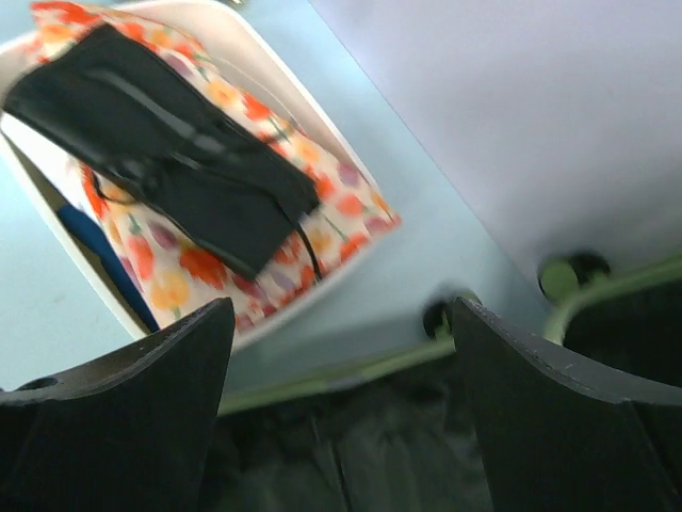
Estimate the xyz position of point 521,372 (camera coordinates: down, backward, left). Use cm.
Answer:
(2.5, -9.2, -3.9)

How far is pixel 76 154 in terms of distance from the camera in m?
0.32

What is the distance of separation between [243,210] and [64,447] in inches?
11.91

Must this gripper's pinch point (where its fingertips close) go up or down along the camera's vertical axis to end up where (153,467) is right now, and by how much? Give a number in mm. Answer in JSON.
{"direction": "down", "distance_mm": 28}

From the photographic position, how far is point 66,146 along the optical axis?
1.028 feet

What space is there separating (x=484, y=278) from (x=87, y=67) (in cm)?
47.1

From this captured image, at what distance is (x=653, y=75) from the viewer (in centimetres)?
34.0

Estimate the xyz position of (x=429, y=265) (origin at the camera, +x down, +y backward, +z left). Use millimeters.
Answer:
(8, -521, -105)

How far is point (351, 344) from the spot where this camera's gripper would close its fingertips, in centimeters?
31.6

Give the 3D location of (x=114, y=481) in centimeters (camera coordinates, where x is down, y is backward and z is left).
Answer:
(4.0, -7.4, 4.2)

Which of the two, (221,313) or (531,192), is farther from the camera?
(531,192)

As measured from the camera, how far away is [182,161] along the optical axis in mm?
338

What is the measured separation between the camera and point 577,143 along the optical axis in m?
0.41

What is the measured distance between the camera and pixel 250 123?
15.41 inches

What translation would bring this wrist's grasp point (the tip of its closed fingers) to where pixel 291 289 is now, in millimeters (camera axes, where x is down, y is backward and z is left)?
(10, -216, 46)

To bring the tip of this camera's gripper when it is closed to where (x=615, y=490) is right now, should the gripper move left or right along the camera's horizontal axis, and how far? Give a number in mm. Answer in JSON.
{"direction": "right", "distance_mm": 43}

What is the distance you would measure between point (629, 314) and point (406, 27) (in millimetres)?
402

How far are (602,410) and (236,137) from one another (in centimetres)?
36.0

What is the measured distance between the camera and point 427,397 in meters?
0.45

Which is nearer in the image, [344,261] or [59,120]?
[59,120]

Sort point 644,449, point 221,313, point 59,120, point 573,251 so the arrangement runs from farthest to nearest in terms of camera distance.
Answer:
point 573,251 → point 59,120 → point 221,313 → point 644,449

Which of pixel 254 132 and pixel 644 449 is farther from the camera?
pixel 254 132

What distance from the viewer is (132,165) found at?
0.32 metres

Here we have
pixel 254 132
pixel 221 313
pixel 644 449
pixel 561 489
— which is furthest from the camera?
pixel 254 132

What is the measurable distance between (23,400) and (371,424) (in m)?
0.39

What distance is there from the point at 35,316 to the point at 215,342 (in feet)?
1.16

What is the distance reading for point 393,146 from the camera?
56.7 cm
